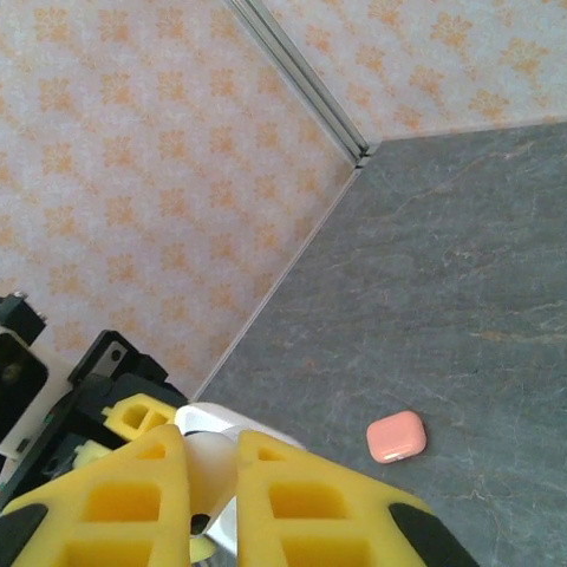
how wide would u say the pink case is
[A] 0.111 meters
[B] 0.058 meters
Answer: B
